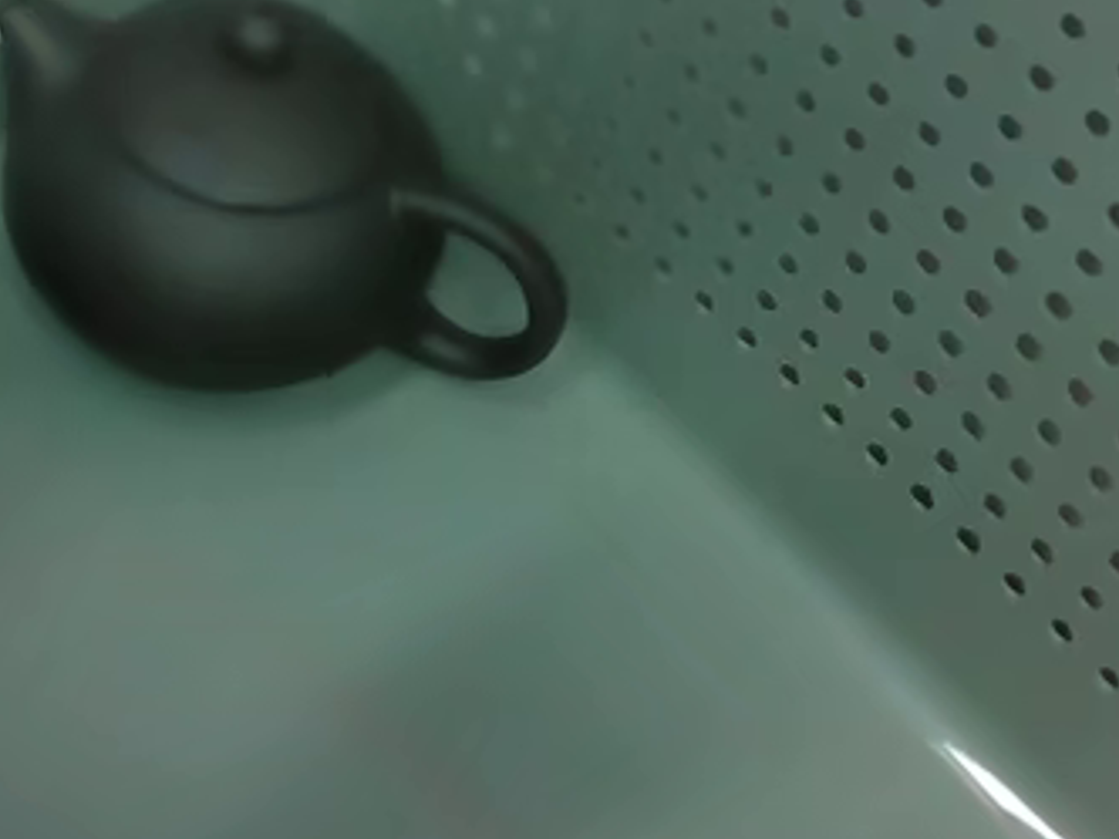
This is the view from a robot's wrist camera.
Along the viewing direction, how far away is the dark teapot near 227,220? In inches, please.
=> 13.6 in
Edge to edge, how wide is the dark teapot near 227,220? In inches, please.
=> 3.3 in
